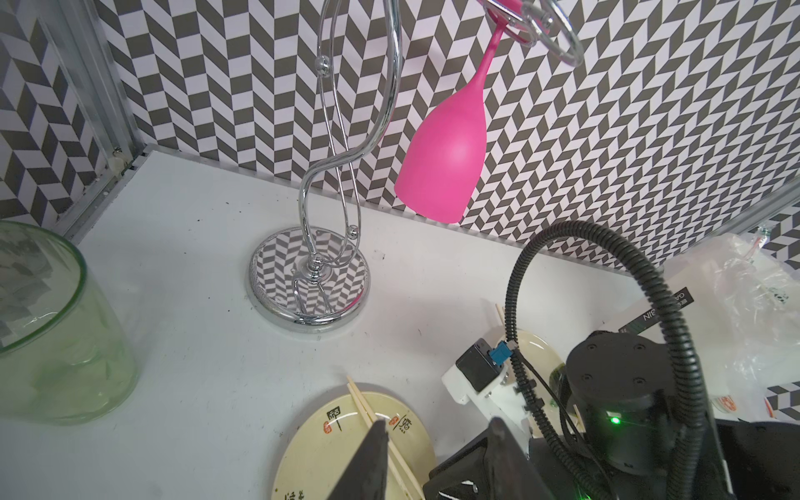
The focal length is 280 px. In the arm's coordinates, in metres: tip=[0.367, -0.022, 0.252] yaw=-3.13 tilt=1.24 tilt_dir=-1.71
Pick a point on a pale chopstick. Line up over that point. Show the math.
Pale chopstick: at (356, 391)
Where the gripper would land: (323, 499)
Error right in the image ≈ 0.014 m
Error up in the image ≈ 0.089 m
Image right, in the arm's axes = (cos(yaw), sin(yaw)) = (cos(-3.13), sin(-3.13)) = (-1.000, -0.012)
Image up, in the arm's axes = (-sin(yaw), cos(yaw)) = (0.012, -1.000)
Move = error right × image right + error up × image up = 0.014 × (-1.000, -0.012) + 0.089 × (0.012, -1.000) = (-0.013, -0.089) m
New position = tip + move = (0.367, -0.022) + (-0.013, -0.089) = (0.354, -0.111) m
Length of the move = √((-0.013)² + (-0.089)²) = 0.090 m
Already lined up (within 0.02 m)? 0.090 ≥ 0.02, so no
